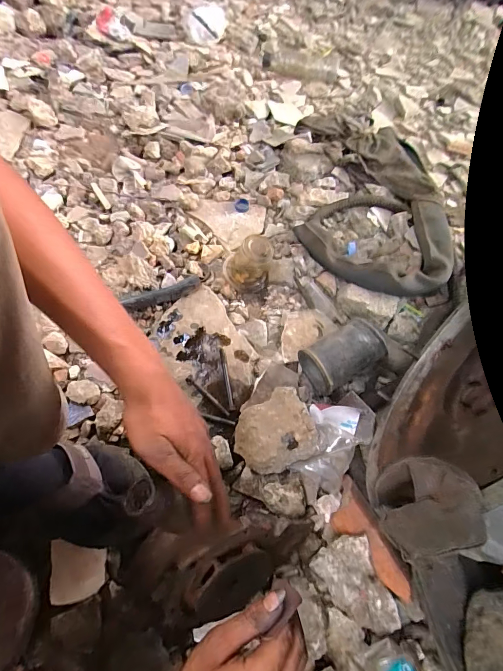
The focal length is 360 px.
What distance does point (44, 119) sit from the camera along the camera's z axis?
773 mm

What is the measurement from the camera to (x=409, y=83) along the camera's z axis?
909 millimetres

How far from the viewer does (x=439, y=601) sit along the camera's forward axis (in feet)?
1.285

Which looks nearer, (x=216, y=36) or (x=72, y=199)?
(x=72, y=199)

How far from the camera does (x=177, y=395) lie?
1.094 feet

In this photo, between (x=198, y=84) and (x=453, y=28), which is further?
(x=453, y=28)

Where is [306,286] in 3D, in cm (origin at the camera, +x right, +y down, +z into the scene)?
(9.9, -8.9, 64.6)

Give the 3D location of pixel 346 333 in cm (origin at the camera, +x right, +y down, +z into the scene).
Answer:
(14.4, -0.3, 54.4)

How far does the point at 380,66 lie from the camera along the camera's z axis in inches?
37.51

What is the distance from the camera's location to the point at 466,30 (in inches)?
40.23

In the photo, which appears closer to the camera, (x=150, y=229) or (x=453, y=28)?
(x=150, y=229)

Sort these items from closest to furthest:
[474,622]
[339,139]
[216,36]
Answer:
[474,622] < [339,139] < [216,36]

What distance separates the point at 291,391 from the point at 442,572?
10.78 inches

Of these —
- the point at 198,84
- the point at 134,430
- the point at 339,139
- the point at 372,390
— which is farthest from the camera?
the point at 198,84

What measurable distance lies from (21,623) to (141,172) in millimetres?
733

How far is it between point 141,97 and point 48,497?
2.797ft

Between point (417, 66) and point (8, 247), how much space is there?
3.812ft

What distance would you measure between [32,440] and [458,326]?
510mm

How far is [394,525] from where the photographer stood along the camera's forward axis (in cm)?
25.6

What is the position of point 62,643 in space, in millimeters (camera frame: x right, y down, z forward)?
(-213, 346, 402)

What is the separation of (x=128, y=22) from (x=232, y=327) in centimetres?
92.7

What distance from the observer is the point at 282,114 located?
0.868 metres

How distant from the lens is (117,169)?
2.430 feet
